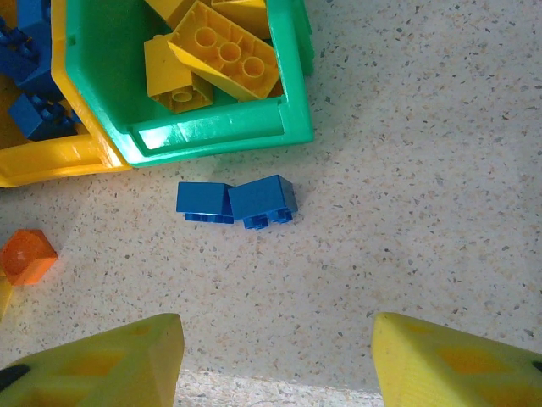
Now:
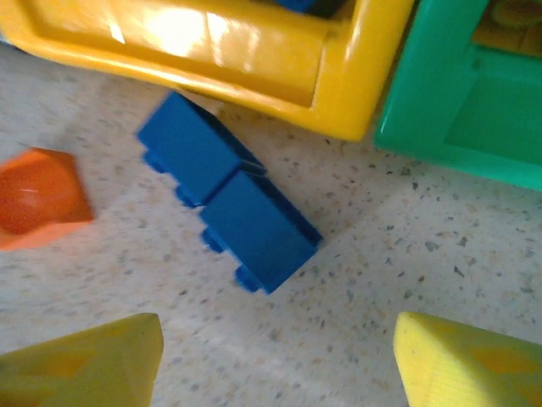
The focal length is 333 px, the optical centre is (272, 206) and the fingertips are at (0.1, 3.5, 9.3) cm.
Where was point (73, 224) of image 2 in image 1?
[44, 260]
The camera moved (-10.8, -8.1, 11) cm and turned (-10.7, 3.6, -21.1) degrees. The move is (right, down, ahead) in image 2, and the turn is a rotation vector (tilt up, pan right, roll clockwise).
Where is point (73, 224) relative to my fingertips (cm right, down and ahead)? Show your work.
Match in image 1: (44, 260)
Lens distortion: small
With the camera's turn undone = (44, 260) rotated by (10.7, -3.6, 21.1) degrees = (17, 105)
Disparity in y = 105 − 224 = -119 px
Pixels from centre = 105 − 206 = -101 px
Depth = (focal length × move down − pixels from centre × move ahead) ÷ disparity = (333 × (-8.1) − (-101) × 11) ÷ (-119) = (-2697.3 − (-1111)) ÷ (-119) = -1586.3 ÷ (-119) = 13.3 cm
Right of the camera = (x − centre x) × depth ÷ focal length = (73 − 272) × 13.3 ÷ 333 = -7.9 cm
Down from the camera = (y − centre y) × depth ÷ focal length = (224 − 206) × 13.3 ÷ 333 = 0.7 cm
From the fingertips = (right, down, depth) − fingertips = (-7.9, 0.7, 13.3) − (0.1, 3.5, 9.3) = (-8.0, -2.8, 4.0) cm
Would closing now pinch that exact spot? no
